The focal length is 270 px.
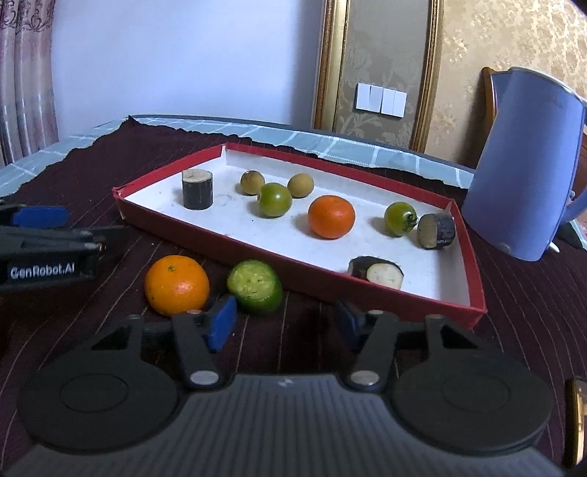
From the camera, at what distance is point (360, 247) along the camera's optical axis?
23.9 centimetres

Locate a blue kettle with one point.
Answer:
(524, 165)

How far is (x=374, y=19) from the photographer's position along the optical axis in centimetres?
64.7

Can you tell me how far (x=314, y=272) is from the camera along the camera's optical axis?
168 millimetres

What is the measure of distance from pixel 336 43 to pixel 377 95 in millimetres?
220

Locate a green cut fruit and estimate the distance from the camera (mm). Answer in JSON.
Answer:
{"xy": [255, 286], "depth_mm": 161}

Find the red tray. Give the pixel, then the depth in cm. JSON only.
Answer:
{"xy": [205, 238], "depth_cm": 19.5}

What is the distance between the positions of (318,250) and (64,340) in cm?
21.2

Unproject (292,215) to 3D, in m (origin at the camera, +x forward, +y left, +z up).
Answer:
(0.277, -0.007, 0.017)

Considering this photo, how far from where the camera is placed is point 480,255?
0.250 metres

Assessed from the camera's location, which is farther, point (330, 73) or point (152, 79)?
point (152, 79)

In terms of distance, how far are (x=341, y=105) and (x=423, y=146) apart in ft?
1.098

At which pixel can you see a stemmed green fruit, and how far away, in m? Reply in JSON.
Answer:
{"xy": [399, 218], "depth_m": 0.246}

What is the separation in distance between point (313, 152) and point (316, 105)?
41.9 cm

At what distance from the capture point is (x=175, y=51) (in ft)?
2.661

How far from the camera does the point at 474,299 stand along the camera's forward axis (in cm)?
15.5

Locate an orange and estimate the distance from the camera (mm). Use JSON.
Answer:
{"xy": [177, 285], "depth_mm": 153}

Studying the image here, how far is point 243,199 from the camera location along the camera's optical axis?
0.980 ft

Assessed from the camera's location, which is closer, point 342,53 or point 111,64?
point 342,53

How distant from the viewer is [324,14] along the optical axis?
65.0 cm

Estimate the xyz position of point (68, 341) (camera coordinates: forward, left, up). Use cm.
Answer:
(12.5, 14.1, -7.0)
